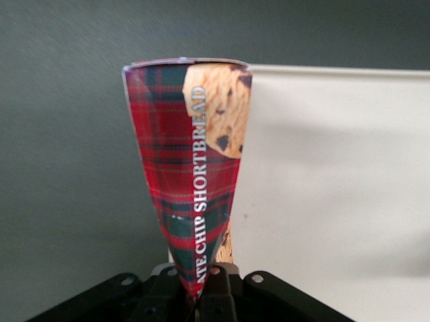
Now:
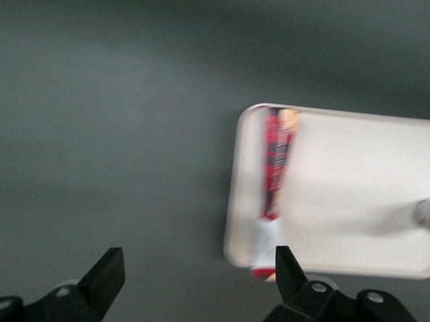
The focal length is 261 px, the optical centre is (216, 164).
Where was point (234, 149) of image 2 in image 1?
hidden
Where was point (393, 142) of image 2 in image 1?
out of view
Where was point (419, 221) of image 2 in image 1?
out of view
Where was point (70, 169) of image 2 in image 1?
out of view
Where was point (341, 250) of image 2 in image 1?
[367, 296]
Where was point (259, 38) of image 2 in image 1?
out of view
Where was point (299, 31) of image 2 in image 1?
out of view
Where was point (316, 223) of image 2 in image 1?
[326, 260]
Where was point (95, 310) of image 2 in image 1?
on the gripper
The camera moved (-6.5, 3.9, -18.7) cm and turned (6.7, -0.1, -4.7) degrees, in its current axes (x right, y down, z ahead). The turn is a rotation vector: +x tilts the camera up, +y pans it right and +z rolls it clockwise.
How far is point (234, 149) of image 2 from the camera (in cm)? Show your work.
Match in image 1: hidden, so can't triangulate
Depth ≈ 41.6 cm
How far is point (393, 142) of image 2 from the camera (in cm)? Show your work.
Match in image 1: out of view, so can't triangulate
Depth ≈ 42.5 cm
